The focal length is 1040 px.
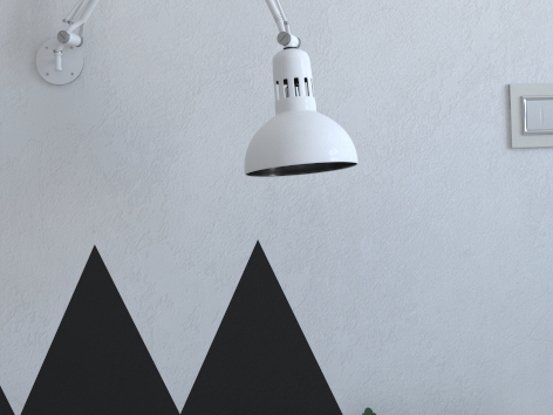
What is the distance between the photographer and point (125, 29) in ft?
6.79

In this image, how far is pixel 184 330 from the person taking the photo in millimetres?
2048

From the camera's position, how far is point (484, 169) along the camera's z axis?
81.4 inches

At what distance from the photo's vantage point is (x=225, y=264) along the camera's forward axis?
2.06 m

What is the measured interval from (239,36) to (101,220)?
45 cm

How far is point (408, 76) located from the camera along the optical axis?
2074mm

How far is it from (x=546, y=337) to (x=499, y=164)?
358 millimetres

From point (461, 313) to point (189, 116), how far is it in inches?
26.2

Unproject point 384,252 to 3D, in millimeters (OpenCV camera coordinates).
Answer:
(216, 90, 2059)

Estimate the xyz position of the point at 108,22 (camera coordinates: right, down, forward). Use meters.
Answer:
(-0.33, -0.36, 2.07)

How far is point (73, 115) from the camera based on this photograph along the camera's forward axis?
6.77 feet

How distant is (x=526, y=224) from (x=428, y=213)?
7.9 inches

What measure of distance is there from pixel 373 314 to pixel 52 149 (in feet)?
2.33

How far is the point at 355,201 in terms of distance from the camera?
2.06 metres

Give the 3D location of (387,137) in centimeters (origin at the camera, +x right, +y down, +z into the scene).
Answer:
(22, -14, 207)

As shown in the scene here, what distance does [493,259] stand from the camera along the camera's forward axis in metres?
2.06

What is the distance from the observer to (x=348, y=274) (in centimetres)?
206

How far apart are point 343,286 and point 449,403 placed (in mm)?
315
